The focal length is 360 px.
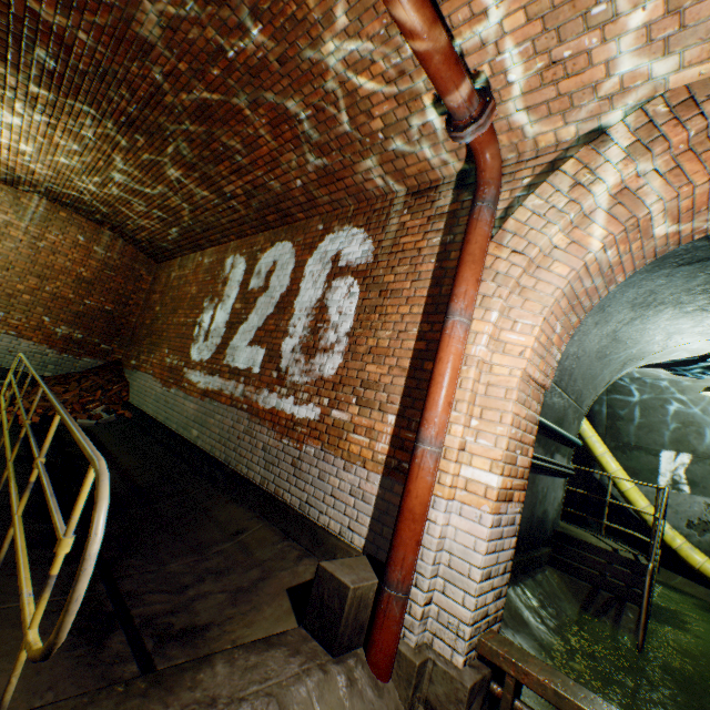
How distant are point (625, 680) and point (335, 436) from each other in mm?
3933

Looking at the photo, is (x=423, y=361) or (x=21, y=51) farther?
(x=21, y=51)

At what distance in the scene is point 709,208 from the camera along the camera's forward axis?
2512 mm

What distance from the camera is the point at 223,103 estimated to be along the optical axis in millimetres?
4012

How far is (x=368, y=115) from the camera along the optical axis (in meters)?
3.50

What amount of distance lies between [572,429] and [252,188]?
6933 mm

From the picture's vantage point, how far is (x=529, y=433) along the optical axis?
299 cm

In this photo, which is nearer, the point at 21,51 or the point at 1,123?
the point at 21,51

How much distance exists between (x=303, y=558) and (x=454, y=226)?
3427 millimetres

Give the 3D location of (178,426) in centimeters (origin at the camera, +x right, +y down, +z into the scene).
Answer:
(-310, 126, 623)

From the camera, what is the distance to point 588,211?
2.68 metres

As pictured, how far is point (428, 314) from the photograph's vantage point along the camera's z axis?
3.37 m

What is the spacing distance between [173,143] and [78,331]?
6632 millimetres

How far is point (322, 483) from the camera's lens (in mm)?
3617

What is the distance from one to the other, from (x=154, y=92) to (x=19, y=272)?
6.99 meters

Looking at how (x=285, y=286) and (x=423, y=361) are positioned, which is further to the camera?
(x=285, y=286)

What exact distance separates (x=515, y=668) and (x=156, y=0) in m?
5.88

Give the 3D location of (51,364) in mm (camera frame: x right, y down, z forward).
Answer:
(-7559, 235, 8844)

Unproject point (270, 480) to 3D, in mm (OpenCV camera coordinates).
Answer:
(-995, 1476, 4160)

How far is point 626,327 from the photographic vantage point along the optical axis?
5.36 meters

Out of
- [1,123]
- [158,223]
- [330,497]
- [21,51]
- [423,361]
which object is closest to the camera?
[423,361]

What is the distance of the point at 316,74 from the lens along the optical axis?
332 centimetres

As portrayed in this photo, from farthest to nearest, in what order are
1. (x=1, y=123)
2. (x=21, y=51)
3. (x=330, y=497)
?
(x=1, y=123) > (x=21, y=51) > (x=330, y=497)
